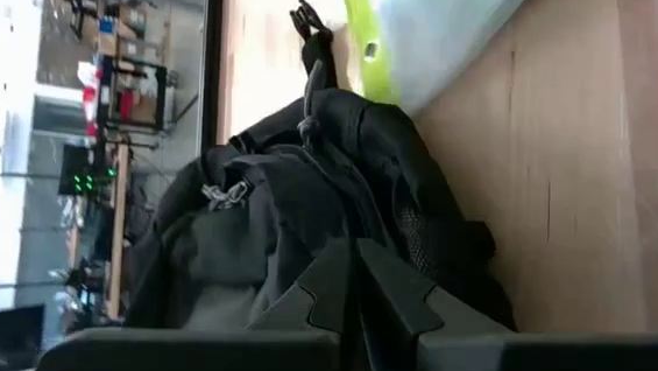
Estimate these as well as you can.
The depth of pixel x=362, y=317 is 92 mm.
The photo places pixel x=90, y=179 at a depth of 3098 mm.
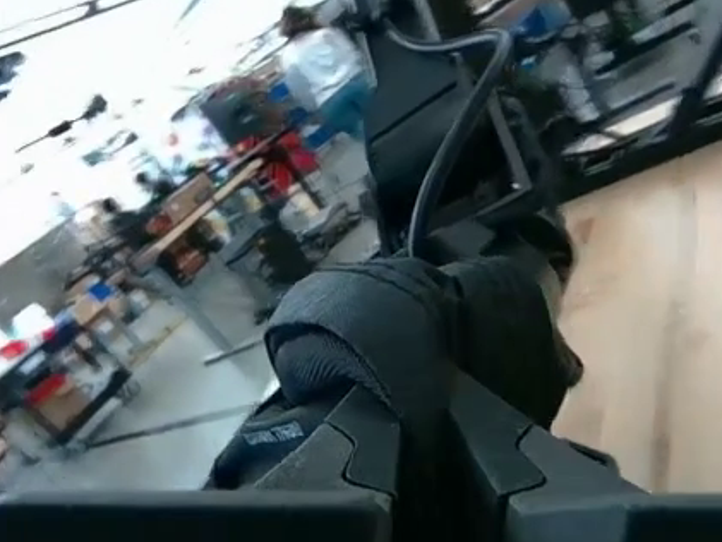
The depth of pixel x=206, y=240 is 4179 mm.
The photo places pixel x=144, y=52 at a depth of 4682 mm.
